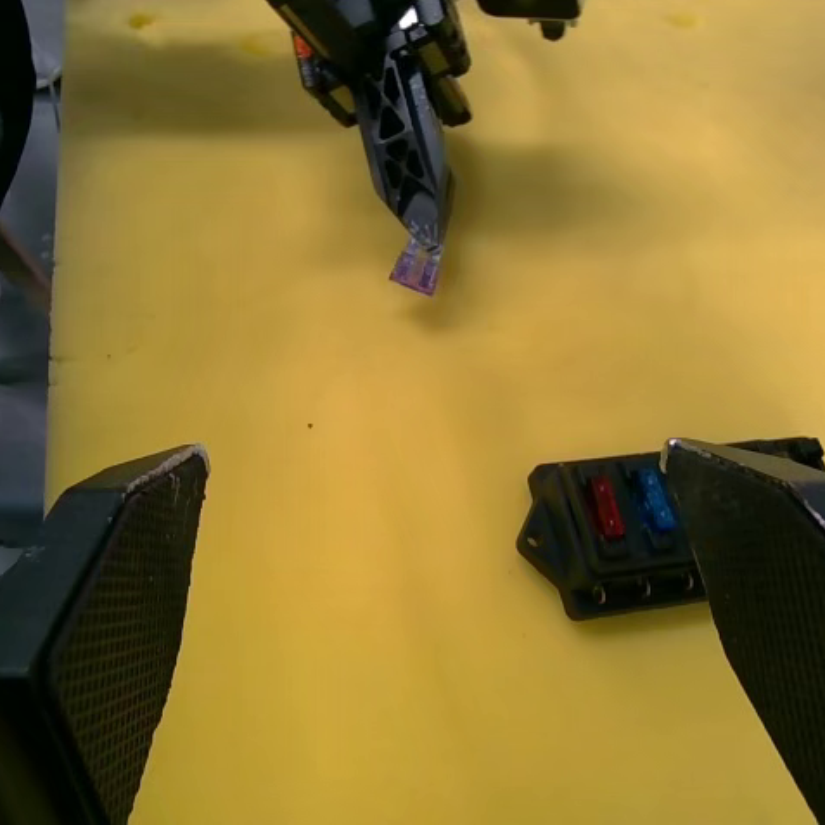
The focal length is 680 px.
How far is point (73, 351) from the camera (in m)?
0.24
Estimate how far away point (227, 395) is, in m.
0.24
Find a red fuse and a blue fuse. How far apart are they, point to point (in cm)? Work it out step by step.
Red fuse: pixel (606, 509), depth ≈ 19.9 cm
Blue fuse: pixel (651, 492), depth ≈ 20.3 cm
Offset in the image plane ≈ 1.6 cm
Depth offset = 20.3 - 19.9 = 0.4 cm
Distance = sqrt(offset in the image plane^2 + depth offset^2) = sqrt(1.6^2 + 0.4^2) = 1.6 cm
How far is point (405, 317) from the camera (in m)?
0.27
